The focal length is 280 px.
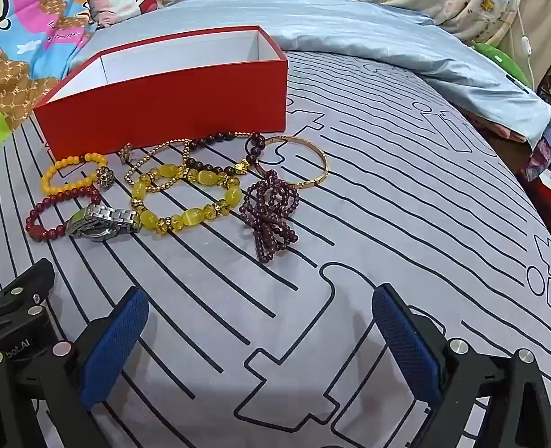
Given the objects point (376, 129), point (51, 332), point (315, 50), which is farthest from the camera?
point (315, 50)

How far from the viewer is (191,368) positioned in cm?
11.2

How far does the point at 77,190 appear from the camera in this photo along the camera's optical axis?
0.590 ft

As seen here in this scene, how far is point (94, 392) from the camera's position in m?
0.056

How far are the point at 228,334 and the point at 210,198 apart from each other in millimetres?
94

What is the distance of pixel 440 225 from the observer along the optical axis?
0.170 meters

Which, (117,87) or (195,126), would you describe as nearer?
(117,87)

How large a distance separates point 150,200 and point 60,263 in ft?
0.261

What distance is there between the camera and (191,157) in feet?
0.695

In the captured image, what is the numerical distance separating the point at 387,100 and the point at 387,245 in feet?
0.716

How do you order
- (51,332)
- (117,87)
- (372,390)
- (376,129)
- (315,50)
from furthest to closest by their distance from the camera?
(315,50), (376,129), (117,87), (372,390), (51,332)

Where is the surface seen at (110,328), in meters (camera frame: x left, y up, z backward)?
(0.055, -0.036, -0.077)

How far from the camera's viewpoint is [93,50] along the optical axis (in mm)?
402

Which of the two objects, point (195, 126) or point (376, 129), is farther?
point (376, 129)

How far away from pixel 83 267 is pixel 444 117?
0.386 meters

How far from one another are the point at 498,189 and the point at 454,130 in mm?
95

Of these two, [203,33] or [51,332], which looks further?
[203,33]

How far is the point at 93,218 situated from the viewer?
14.8cm

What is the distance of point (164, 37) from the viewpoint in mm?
285

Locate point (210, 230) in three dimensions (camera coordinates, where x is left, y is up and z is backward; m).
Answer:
(0.040, -0.004, -0.166)

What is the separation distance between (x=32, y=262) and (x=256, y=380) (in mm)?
169

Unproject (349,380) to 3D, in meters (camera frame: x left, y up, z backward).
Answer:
(-0.035, -0.072, -0.111)

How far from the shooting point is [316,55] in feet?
1.314
